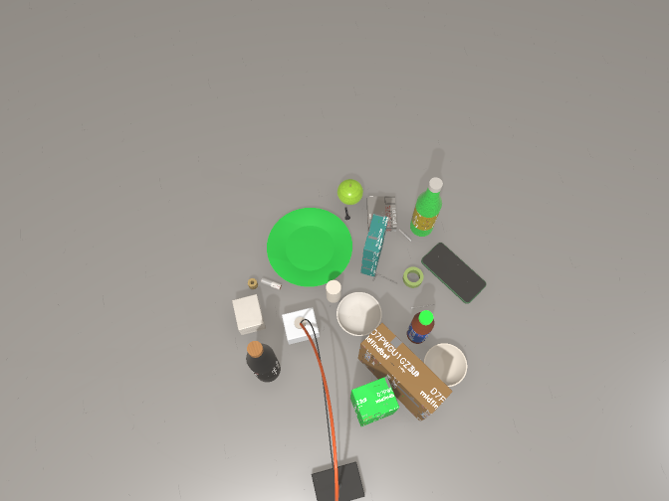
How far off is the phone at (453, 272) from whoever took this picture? Approx. 1.41 meters.
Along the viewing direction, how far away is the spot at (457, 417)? Approx. 1.29 meters.
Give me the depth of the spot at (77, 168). Approx. 1.53 meters.
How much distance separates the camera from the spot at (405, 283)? Approx. 1.40 meters.
